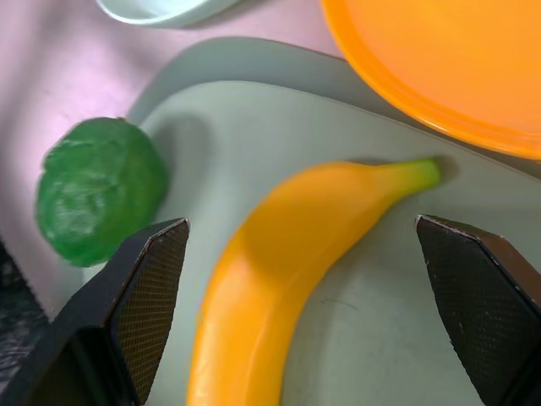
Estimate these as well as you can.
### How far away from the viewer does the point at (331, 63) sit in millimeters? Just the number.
143

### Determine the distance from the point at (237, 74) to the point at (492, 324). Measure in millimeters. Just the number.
147

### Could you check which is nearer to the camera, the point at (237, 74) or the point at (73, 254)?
point at (73, 254)

